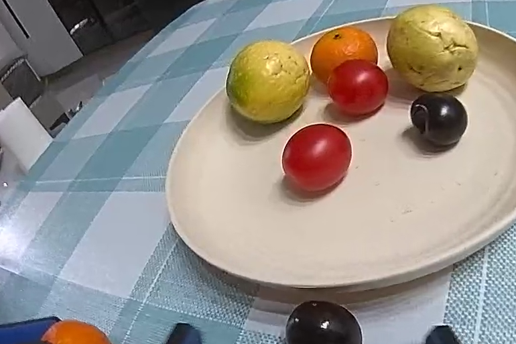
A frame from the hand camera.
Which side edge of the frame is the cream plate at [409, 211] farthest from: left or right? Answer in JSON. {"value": "left"}
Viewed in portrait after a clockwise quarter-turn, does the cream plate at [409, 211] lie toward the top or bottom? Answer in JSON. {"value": "bottom"}
